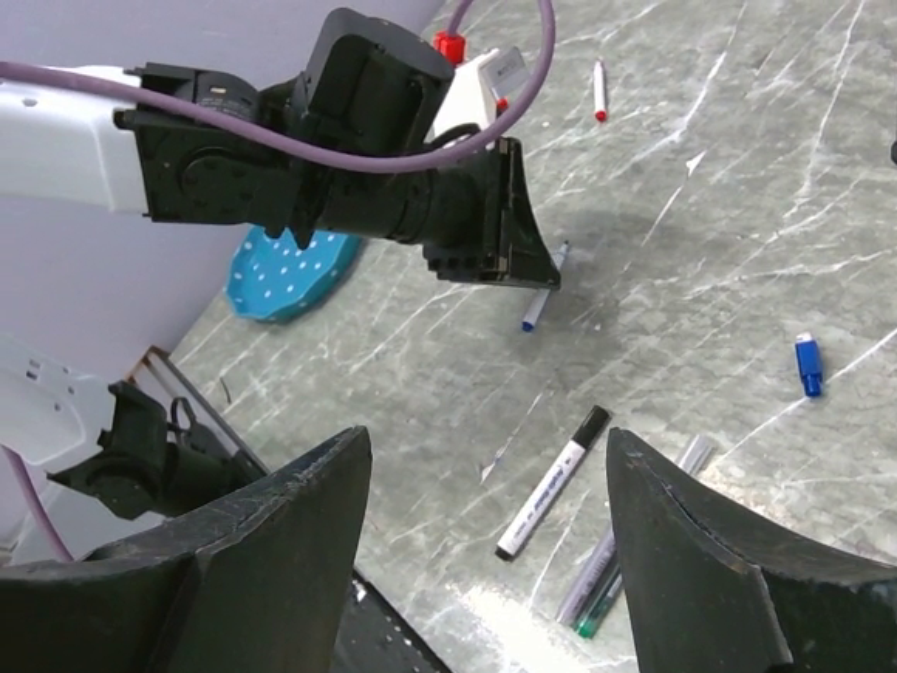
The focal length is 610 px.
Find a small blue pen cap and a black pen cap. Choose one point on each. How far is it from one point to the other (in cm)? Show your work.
Small blue pen cap: pixel (809, 356), depth ≈ 36.3 cm
Black pen cap: pixel (599, 416), depth ≈ 41.8 cm
Difference across the image ≈ 12.5 cm
Depth difference = 41.8 − 36.3 = 5.5 cm
Straight-line distance = √(difference across the image² + depth difference²) = √(12.5² + 5.5²) = 13.7 cm
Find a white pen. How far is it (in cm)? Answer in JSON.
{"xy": [531, 317], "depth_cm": 49.6}
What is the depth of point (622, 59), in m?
0.594
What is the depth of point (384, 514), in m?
0.480
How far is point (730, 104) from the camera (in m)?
0.501
